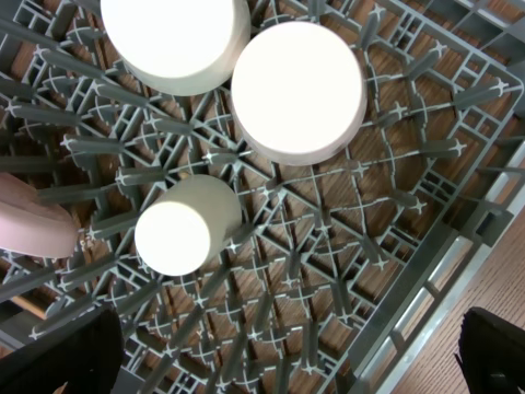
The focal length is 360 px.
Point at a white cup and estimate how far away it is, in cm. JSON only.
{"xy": [187, 223], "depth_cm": 25.7}
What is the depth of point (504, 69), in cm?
32.4
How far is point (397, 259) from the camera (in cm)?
35.3
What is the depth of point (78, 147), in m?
0.292
